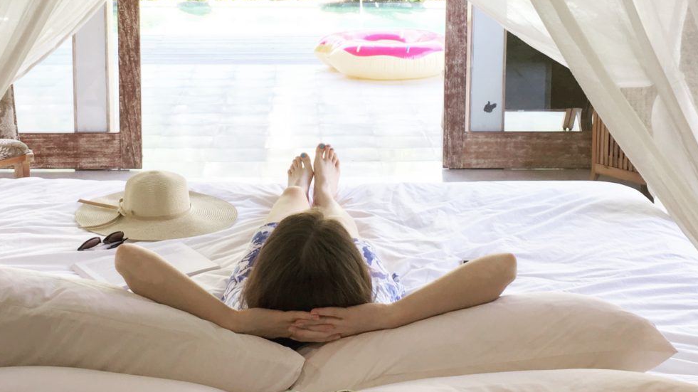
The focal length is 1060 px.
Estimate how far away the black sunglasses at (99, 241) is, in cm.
277.9
